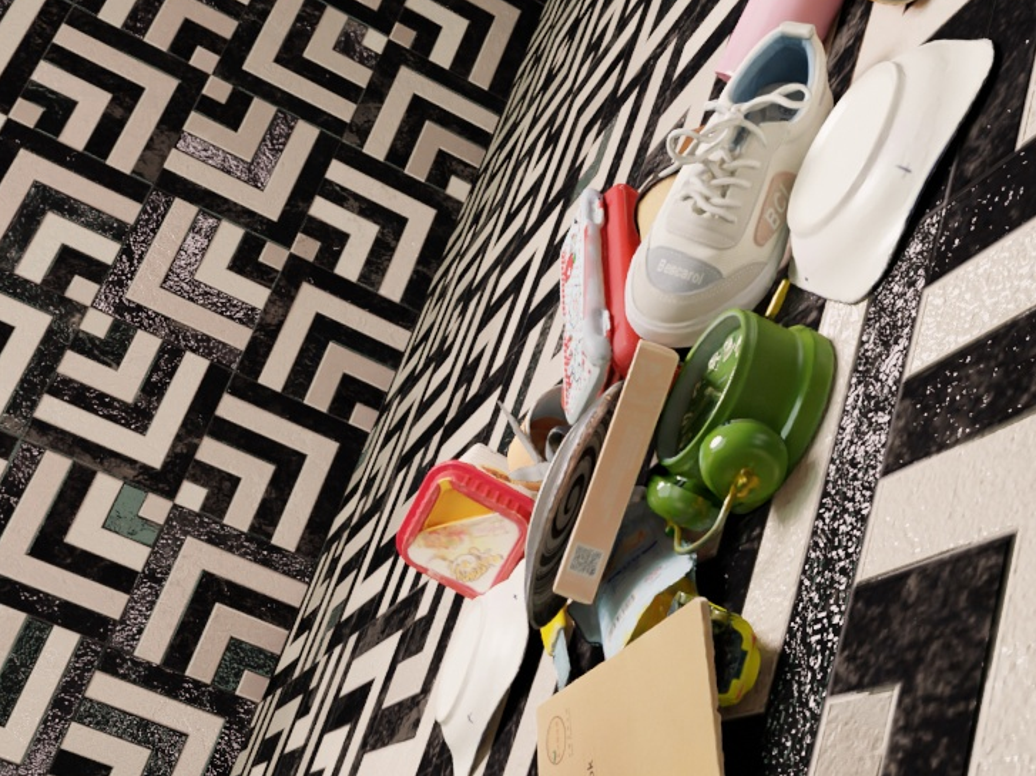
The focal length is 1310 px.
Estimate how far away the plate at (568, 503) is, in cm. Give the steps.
Edge pixels: (598, 398), (537, 629)
Actual size parallel to the image plane ≈ 16.0 cm
Apparent size = √((598 − 537)² + (629 − 398)²) = 239 px
Distance = focal length × actual size ÷ apparent size = 1310 × 16.0 ÷ 239 = 87.7 cm
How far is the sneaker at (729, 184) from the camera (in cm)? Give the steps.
Edge pixels: (780, 25), (681, 348)
Actual size parallel to the image plane ≈ 21.9 cm
Apparent size = √((780 − 681)² + (348 − 25)²) = 338 px
Distance = focal length × actual size ÷ apparent size = 1310 × 21.9 ÷ 338 = 84.9 cm
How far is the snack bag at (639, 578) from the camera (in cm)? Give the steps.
Edge pixels: (576, 624), (670, 533)
Actual size parallel to the image plane ≈ 8.3 cm
Apparent size = √((670 − 576)² + (624 − 533)²) = 131 px
Distance = focal length × actual size ÷ apparent size = 1310 × 8.3 ÷ 131 = 83.0 cm
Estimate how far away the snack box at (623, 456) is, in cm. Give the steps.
Edge pixels: (661, 345), (571, 601)
Actual size parallel to the image plane ≈ 16.6 cm
Apparent size = √((661 − 571)² + (601 − 345)²) = 271 px
Distance = focal length × actual size ÷ apparent size = 1310 × 16.6 ÷ 271 = 80.2 cm
